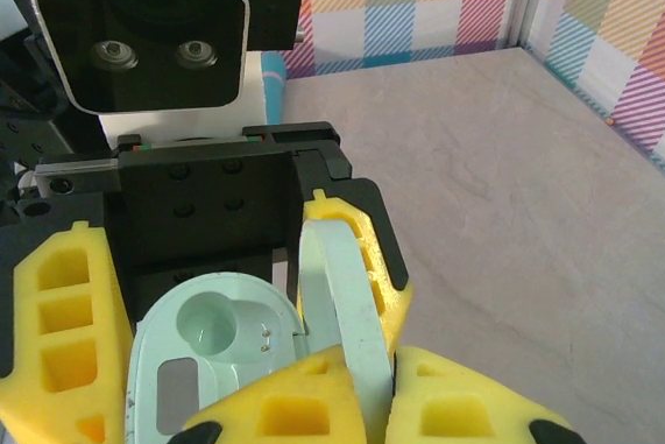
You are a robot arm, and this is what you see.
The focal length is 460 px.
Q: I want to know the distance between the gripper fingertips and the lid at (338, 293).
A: Approx. 2.2 cm
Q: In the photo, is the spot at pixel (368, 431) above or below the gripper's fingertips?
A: Below
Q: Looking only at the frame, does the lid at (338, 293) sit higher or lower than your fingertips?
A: Higher
